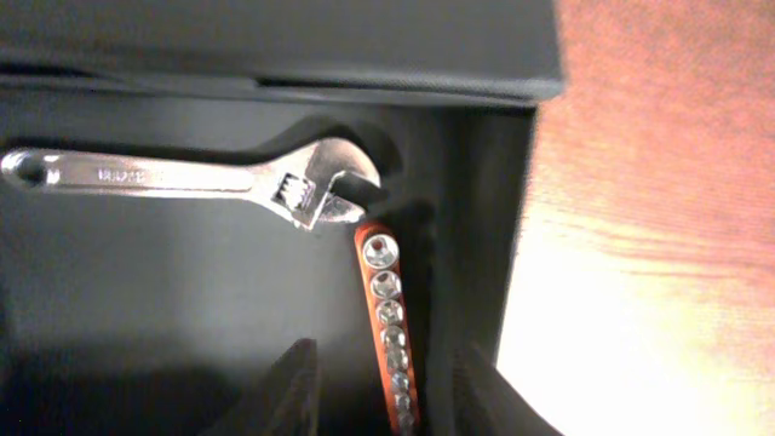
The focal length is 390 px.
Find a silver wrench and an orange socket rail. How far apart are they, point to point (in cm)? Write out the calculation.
Silver wrench: at (286, 183), depth ≈ 17.1 cm
Orange socket rail: at (372, 234), depth ≈ 18.1 cm
Gap in the image plane ≈ 4.3 cm
Depth gap = 18.1 - 17.1 = 1.0 cm
Total distance = √(gap in the image plane² + depth gap²) = √(4.3² + 1.0²) = 4.4 cm
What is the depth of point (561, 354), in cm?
23.5
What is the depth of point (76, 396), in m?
0.19
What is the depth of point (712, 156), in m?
0.22
